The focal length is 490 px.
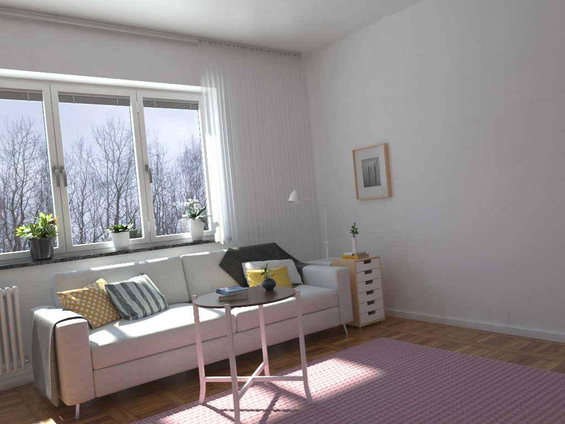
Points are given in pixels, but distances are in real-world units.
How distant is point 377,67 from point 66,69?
2838 millimetres

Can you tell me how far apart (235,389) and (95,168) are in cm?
269

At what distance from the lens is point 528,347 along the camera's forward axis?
11.7ft

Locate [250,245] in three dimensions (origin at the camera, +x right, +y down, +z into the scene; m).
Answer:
(-0.33, 0.25, 5.01)

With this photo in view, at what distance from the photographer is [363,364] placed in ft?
11.5

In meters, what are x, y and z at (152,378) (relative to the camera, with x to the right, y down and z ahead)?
(-0.86, 1.05, 3.24)

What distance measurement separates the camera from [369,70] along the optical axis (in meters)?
4.89

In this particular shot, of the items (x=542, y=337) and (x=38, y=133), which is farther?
(x=38, y=133)

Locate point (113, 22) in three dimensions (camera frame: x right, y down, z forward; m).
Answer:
(-1.46, -1.71, 4.24)

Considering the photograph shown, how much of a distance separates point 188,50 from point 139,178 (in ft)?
4.36

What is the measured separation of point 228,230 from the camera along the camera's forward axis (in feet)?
16.0

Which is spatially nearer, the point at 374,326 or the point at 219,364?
the point at 219,364

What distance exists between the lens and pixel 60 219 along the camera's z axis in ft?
13.8

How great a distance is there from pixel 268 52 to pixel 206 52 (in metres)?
0.77

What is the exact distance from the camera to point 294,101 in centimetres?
543

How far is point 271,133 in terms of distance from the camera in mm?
5215

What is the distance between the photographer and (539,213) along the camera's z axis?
3.69m

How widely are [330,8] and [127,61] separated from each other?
1879 mm

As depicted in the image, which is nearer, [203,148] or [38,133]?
[38,133]

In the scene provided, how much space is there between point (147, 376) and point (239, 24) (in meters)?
3.16

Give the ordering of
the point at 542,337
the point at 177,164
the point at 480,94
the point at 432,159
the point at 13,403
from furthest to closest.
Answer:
the point at 177,164
the point at 432,159
the point at 480,94
the point at 542,337
the point at 13,403

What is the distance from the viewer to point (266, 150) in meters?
5.19

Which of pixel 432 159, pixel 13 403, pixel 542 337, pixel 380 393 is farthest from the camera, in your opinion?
pixel 432 159
